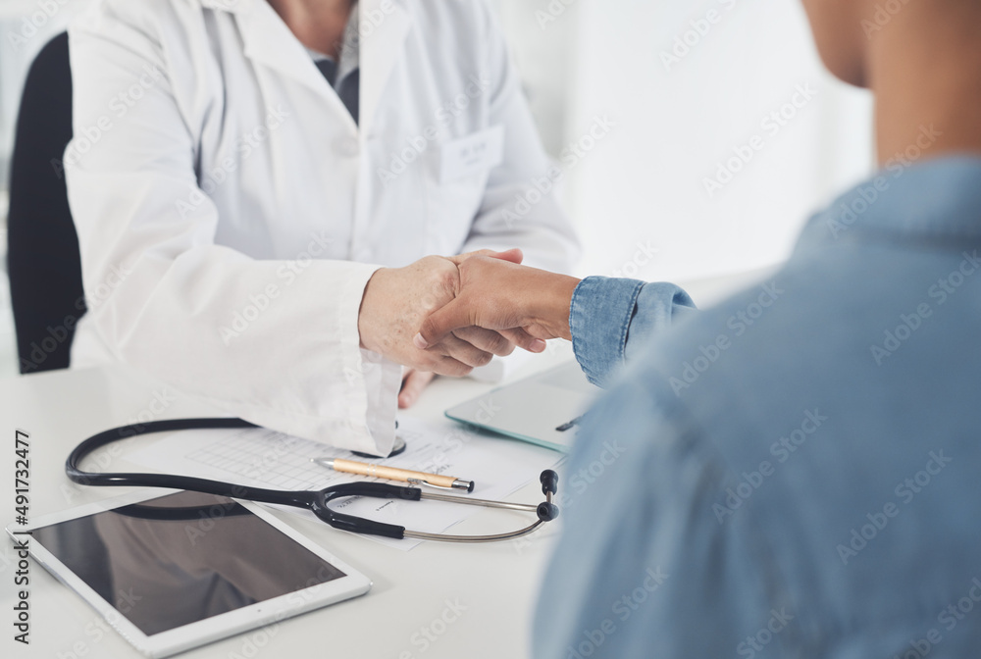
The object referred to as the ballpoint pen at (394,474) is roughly 5.2 in long.
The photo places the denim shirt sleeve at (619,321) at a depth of 39.6 in.
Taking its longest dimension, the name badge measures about 3.4 in.
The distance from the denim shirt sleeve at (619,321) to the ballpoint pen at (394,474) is 8.5 in.
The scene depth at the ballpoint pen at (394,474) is 40.7 in.
